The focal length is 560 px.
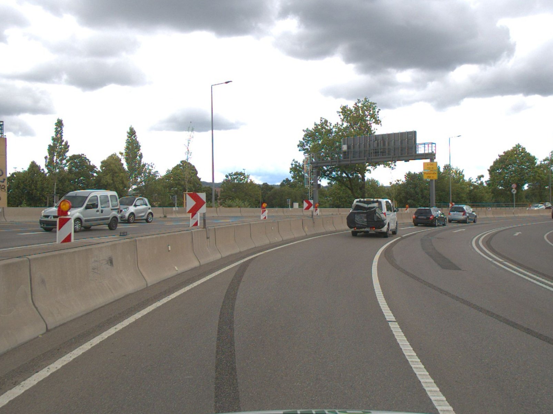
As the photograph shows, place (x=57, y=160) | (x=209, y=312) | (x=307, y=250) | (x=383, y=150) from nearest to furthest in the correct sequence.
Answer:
(x=209, y=312), (x=307, y=250), (x=57, y=160), (x=383, y=150)

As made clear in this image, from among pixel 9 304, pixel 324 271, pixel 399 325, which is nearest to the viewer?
pixel 9 304

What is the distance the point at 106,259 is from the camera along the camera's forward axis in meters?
8.58

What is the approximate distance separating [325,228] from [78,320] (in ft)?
80.1

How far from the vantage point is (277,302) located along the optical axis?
8.98 meters

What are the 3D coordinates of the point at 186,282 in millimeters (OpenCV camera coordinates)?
(-1730, 1382, 10844)

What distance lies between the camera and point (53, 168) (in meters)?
37.3

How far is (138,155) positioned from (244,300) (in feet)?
120

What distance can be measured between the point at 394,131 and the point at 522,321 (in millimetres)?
52423

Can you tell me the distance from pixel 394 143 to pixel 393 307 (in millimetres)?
51820

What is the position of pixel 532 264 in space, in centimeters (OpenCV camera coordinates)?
(775, 165, 1665)

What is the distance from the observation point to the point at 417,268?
14.3 m

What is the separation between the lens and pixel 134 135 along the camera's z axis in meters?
43.6

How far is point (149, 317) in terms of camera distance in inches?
295

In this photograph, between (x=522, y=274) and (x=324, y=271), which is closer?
(x=324, y=271)

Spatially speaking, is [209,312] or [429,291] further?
[429,291]

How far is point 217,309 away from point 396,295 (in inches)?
140

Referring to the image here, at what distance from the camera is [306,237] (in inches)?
996

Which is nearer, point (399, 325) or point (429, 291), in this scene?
point (399, 325)

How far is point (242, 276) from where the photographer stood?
39.0 feet

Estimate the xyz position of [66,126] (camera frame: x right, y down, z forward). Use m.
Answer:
(-14.25, -5.22, 38.40)

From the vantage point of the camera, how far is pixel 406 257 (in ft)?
57.6

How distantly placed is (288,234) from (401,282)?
12728 millimetres
